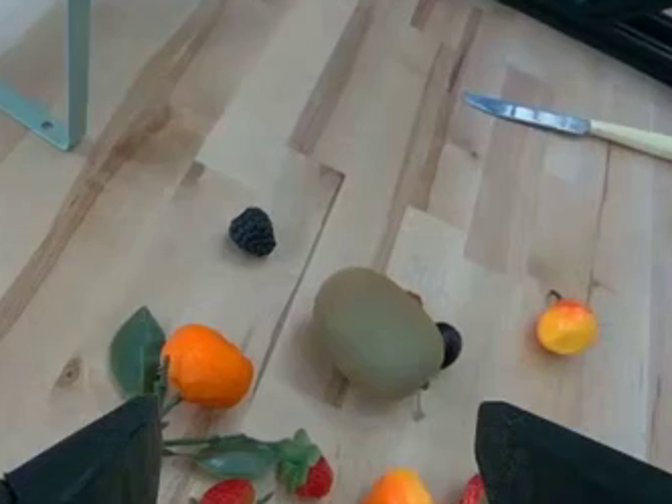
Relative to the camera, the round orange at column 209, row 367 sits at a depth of 11.2 inches.
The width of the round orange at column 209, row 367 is 1.6 inches.
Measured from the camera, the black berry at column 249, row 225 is 14.0 inches away.
